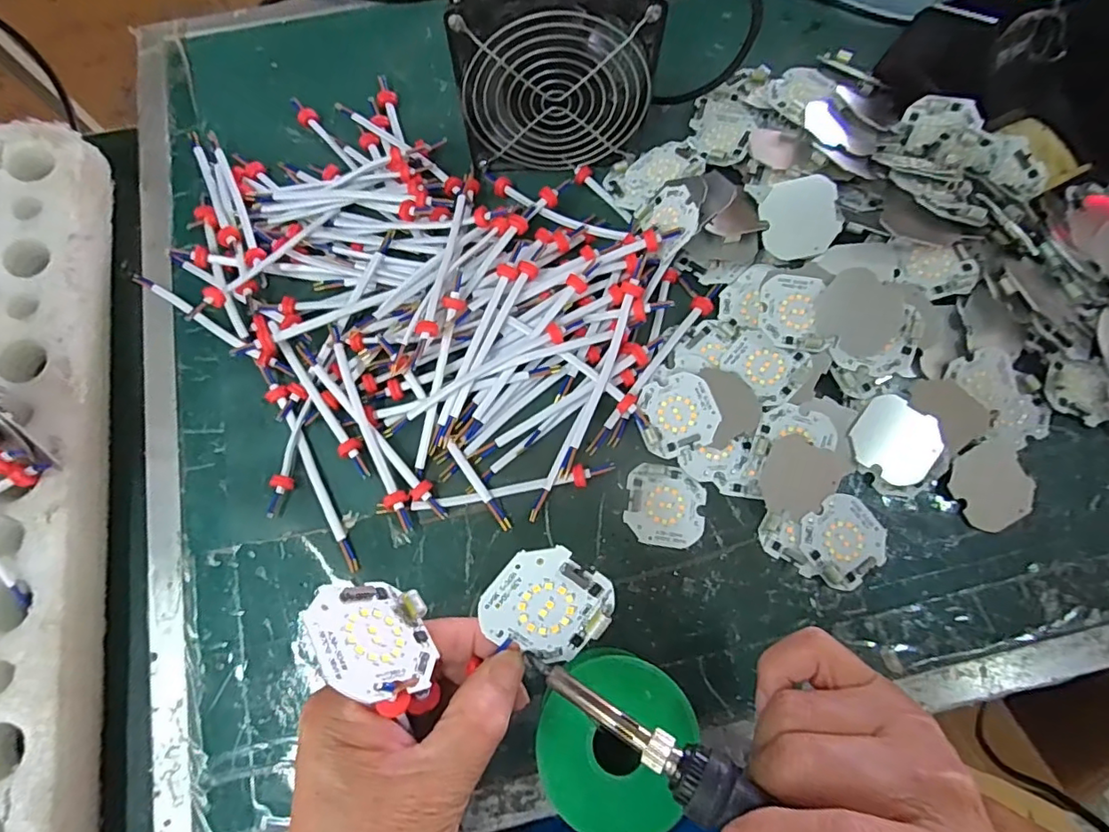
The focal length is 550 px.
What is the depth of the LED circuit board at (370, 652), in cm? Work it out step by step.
Opposite edges: (307, 651), (438, 651)
True size ≈ 4.7 cm
Apparent size = 438 - 307 = 131 px
Depth = focal length × true size / apparent size = 550 × 4.7 / 131 = 19.7 cm
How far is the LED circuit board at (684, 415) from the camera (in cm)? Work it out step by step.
Opposite edges: (673, 371), (673, 458)
True size ≈ 5.3 cm
Apparent size = 458 - 371 = 87 px
Depth = focal length × true size / apparent size = 550 × 5.3 / 87 = 33.5 cm
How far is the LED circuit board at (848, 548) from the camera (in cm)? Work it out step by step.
Opposite edges: (803, 517), (860, 585)
True size ≈ 5.1 cm
Apparent size = √((860 - 803)² + (585 - 517)²) = 89 px
Depth = focal length × true size / apparent size = 550 × 5.1 / 89 = 31.5 cm
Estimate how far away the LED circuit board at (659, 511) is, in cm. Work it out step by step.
Opposite edges: (665, 464), (665, 548)
True size ≈ 4.9 cm
Apparent size = 548 - 464 = 84 px
Depth = focal length × true size / apparent size = 550 × 4.9 / 84 = 32.1 cm
